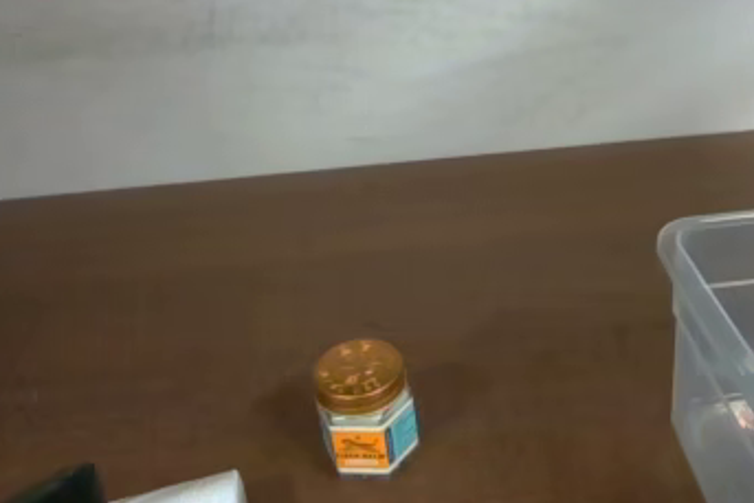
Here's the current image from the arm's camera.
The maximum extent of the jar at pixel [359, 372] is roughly 5.9 cm.
